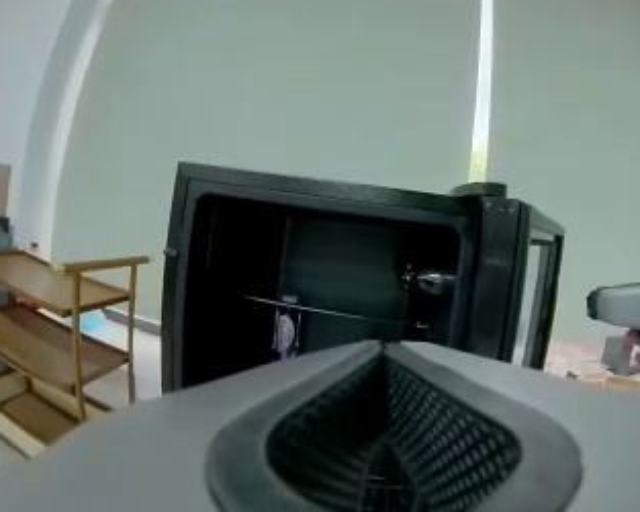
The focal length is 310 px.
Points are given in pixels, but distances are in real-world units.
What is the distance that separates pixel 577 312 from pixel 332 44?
59.00 inches

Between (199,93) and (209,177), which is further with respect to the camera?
(199,93)

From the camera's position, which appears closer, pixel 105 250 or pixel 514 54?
pixel 514 54

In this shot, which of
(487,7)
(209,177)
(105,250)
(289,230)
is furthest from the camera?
(105,250)

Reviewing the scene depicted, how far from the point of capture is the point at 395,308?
64.2 cm

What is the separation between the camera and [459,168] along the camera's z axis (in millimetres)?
1022

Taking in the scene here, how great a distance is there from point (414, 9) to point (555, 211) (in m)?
1.02

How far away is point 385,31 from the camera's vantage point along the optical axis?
0.99m

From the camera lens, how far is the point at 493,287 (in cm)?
26.5

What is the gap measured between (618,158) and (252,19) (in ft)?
5.59

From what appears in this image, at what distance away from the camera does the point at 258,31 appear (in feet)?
3.53

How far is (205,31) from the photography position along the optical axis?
111.0 centimetres

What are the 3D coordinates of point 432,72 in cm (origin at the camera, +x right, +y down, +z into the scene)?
(41.5, -69.8, 98.8)

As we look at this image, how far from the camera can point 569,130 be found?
3.009ft

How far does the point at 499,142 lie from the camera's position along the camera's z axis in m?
0.98

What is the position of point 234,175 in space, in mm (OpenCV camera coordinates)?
(-104, -94, 362)

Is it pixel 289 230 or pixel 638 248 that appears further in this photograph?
pixel 638 248

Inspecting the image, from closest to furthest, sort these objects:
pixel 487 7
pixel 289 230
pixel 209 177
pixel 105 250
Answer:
pixel 209 177
pixel 289 230
pixel 487 7
pixel 105 250

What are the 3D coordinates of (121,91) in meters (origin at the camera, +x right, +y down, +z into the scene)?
(-0.936, -0.694, 1.203)

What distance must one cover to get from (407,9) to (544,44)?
622 millimetres

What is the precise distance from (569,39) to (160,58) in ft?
6.03

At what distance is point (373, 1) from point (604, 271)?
1.52 m

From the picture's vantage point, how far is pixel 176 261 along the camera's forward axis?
1.270 feet
